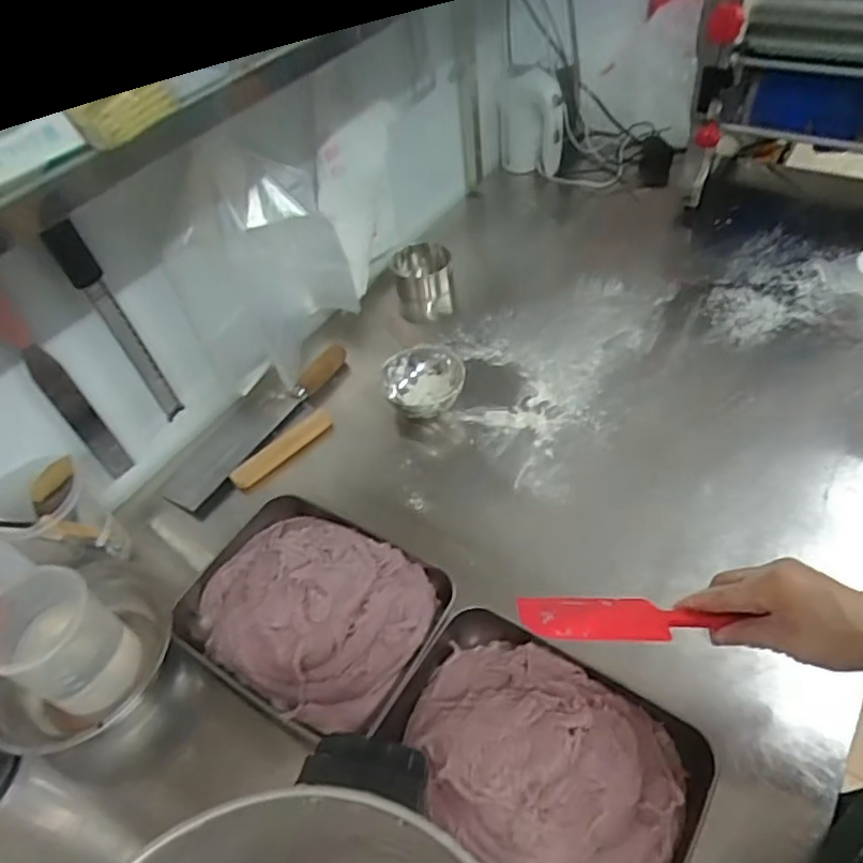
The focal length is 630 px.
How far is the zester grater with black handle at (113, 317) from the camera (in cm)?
69.2
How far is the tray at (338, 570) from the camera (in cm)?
63.0
